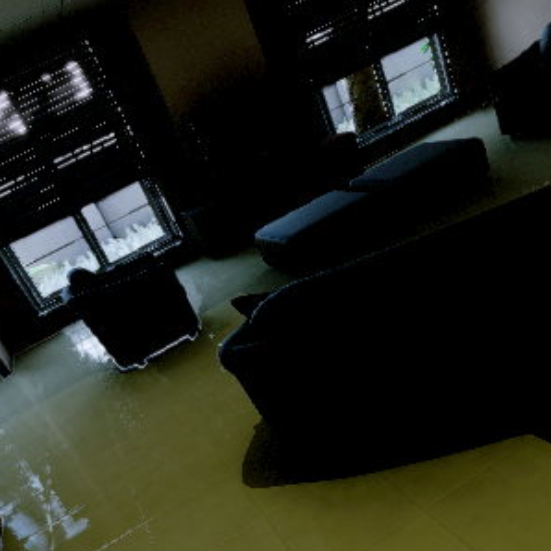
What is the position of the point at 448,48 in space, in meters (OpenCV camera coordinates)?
(2.30, -2.86, 8.74)

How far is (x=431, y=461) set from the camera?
236cm

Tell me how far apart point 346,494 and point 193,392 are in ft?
5.94

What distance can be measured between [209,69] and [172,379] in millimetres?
4395

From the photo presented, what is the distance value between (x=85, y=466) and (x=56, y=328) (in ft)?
13.0

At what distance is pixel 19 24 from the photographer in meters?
6.05

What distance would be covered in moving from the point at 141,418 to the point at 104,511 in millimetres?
956

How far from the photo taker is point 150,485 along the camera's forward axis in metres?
3.05

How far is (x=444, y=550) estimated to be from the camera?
190cm

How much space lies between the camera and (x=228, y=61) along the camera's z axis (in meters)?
7.55

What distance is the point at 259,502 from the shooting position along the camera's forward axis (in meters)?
2.55

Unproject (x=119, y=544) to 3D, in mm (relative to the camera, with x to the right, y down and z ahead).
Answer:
(-760, 1311, 2656)

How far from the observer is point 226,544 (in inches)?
92.8

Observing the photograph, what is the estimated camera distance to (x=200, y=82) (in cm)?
745

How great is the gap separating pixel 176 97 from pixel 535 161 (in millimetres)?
3990

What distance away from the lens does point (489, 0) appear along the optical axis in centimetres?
848

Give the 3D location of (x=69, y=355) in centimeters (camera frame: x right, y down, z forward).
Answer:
(-213, 87, 604)
